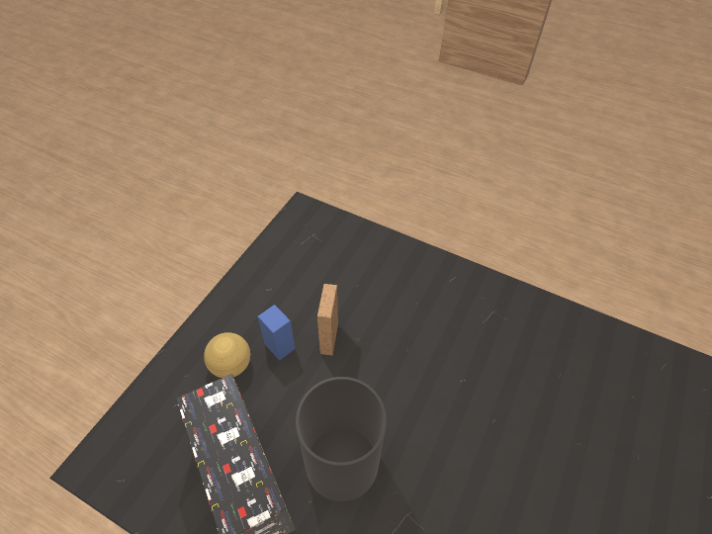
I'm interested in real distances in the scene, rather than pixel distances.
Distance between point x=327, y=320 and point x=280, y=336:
8.1cm
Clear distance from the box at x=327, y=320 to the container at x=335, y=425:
11.2cm
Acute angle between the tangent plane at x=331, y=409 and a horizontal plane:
90°
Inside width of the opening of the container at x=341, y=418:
9.4cm
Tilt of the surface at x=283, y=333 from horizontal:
90°
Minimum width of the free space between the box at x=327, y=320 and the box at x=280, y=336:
4.1cm
